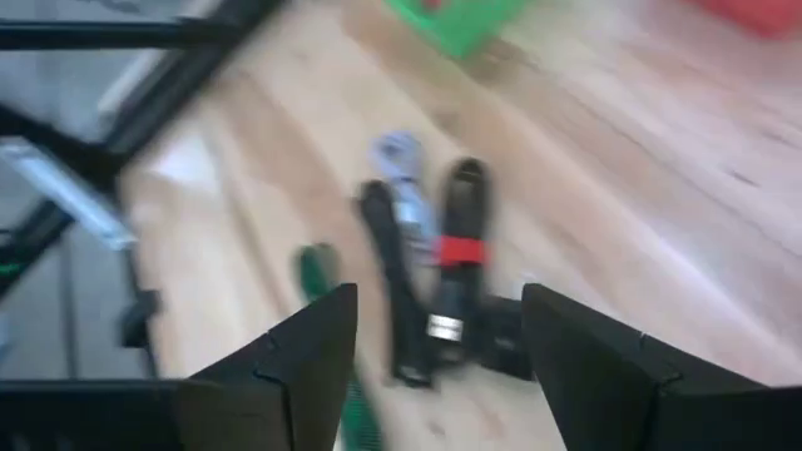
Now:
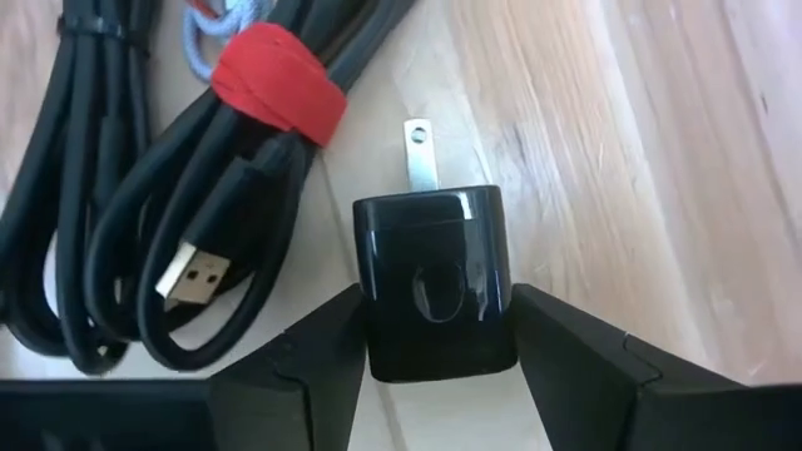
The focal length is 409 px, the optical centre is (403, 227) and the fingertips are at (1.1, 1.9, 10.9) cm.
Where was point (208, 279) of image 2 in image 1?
[457, 331]
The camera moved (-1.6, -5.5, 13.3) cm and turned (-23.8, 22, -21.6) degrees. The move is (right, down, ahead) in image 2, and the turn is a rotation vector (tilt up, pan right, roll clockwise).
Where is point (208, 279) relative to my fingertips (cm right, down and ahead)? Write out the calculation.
In image 1: (457, 331)
Lens distortion: small
Corrected for the turn = (457, 331) rotated by (23.8, -22, 21.6) degrees = (289, 143)
Parallax in y = 143 - 279 = -136 px
Pixels from centre = 143 - 227 = -84 px
Depth = (focal length × move down - pixels from centre × move ahead) / parallax = (409 × (-5.5) - (-84) × 13.3) / (-136) = (-2249.5 - (-1117.2)) / (-136) = -1132.3 / (-136) = 8.3 cm
Right of the camera = (x - centre x) × depth / focal length = (208 - 403) × 8.3 / 409 = -4.0 cm
Down from the camera = (y - centre y) × depth / focal length = (279 - 227) × 8.3 / 409 = 1.1 cm
From the fingertips = (right, down, depth) - fingertips = (-4.0, 1.1, 8.3) - (1.1, 1.9, 10.9) = (-5.1, -0.8, -2.6) cm
If I closed now, would that point be between the fingertips? no
